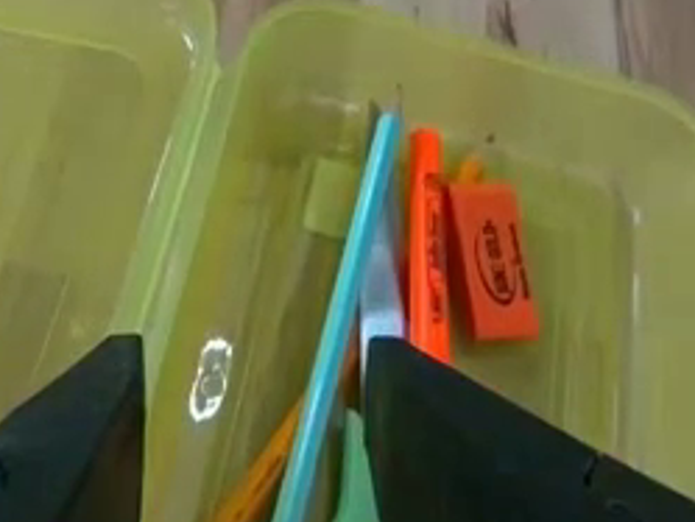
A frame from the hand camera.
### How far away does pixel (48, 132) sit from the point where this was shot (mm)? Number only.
256

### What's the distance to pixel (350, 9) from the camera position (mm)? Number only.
263

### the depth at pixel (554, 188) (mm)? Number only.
292

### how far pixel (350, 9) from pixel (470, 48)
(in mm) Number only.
36

